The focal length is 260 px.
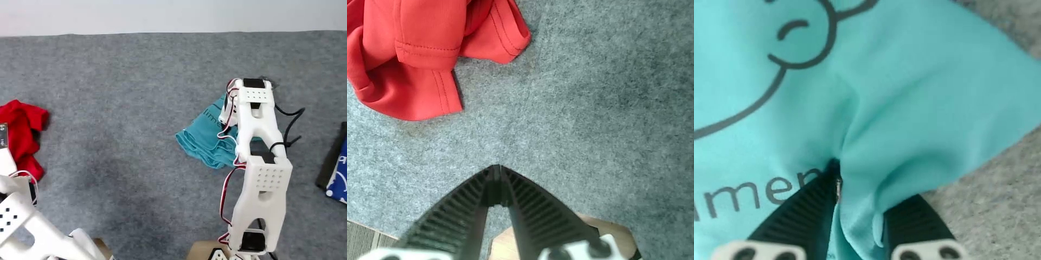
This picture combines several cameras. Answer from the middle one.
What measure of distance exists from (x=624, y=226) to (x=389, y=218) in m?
0.229

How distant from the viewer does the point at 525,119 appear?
0.232m

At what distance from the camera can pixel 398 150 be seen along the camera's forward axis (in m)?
0.255

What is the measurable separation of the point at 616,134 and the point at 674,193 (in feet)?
0.227

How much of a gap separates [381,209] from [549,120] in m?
0.197

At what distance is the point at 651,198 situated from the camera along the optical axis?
0.223 metres

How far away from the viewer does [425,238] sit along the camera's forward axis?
0.084 m

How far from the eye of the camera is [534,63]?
225mm

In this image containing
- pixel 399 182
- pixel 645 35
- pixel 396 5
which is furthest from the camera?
pixel 399 182

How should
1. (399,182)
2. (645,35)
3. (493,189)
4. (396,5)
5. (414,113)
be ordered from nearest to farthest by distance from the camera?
(493,189)
(396,5)
(645,35)
(414,113)
(399,182)

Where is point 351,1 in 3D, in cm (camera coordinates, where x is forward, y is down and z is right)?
(19.5, -9.8, -13.0)

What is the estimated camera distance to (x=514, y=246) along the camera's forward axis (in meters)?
0.254

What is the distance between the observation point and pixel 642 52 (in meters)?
0.213

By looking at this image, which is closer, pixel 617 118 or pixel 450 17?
pixel 450 17

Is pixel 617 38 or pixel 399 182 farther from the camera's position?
pixel 399 182

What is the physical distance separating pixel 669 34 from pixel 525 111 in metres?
0.131

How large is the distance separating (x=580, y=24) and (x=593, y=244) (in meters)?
0.184

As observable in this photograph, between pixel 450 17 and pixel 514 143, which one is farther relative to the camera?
pixel 514 143

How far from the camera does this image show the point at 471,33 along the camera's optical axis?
21.6cm

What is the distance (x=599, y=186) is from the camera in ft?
0.746

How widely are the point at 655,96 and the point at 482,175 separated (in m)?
0.166

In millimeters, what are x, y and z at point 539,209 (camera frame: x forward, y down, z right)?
(99, 30, 7)

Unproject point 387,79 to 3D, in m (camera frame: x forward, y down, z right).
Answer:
(0.229, -0.045, -0.118)
